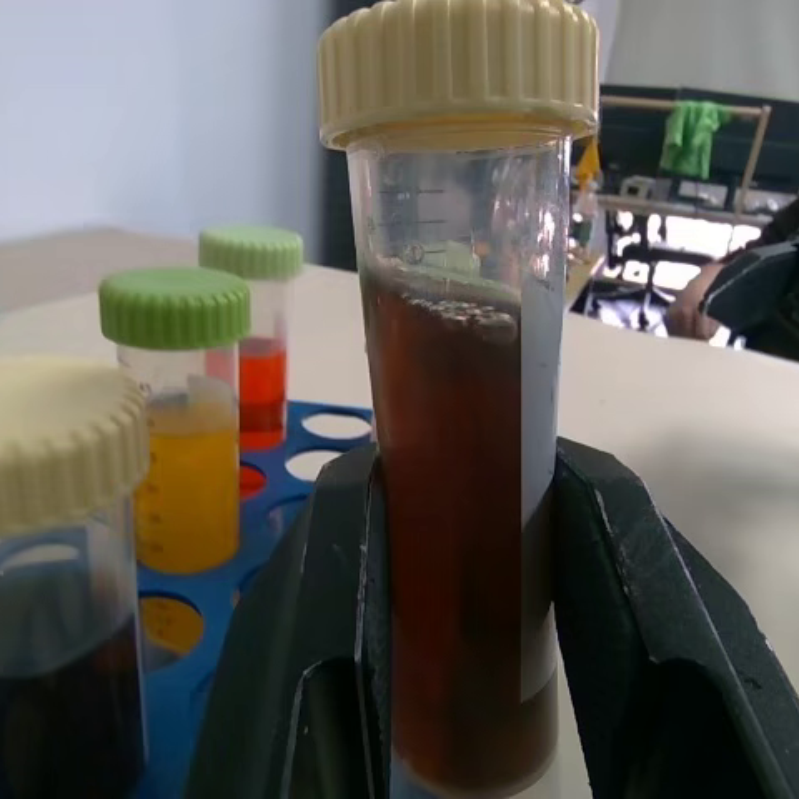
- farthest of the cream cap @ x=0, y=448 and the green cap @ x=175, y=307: green cap
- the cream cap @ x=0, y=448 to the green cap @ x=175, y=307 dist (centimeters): 6.5
